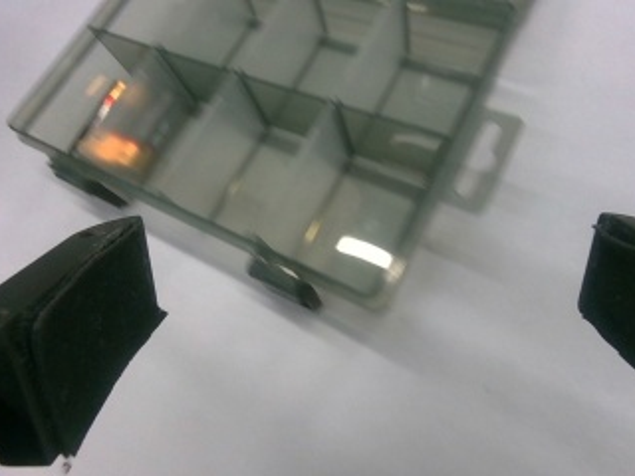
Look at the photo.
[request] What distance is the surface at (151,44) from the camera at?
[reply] 20.2 cm
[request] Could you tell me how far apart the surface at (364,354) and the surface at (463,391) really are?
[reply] 4.0 cm
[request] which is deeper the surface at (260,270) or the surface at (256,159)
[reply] the surface at (256,159)
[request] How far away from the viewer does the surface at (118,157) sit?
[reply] 20.9 cm
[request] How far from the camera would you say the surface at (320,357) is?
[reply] 17.6 cm
